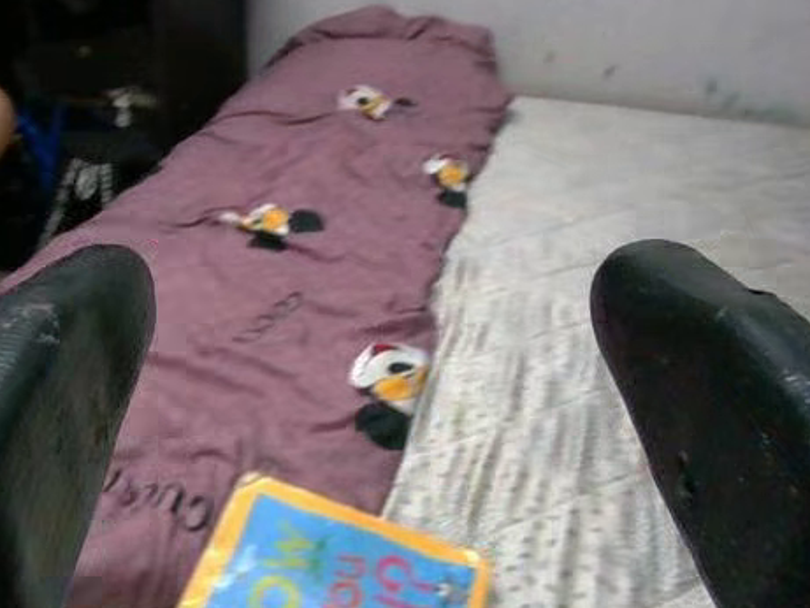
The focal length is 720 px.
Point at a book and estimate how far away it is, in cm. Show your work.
Position in the image: (338, 601)
Edge pixels: (195, 568), (489, 568)
Size in pixels = 489 - 195 = 294 px
Real size ≈ 19.6 cm
Depth = focal length · real size / size in pixels = 720 · 19.6 / 294 = 48.0 cm
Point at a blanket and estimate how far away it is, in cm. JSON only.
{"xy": [294, 220], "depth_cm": 92.7}
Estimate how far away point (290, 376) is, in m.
0.66
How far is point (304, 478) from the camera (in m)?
0.56
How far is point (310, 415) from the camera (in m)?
0.62
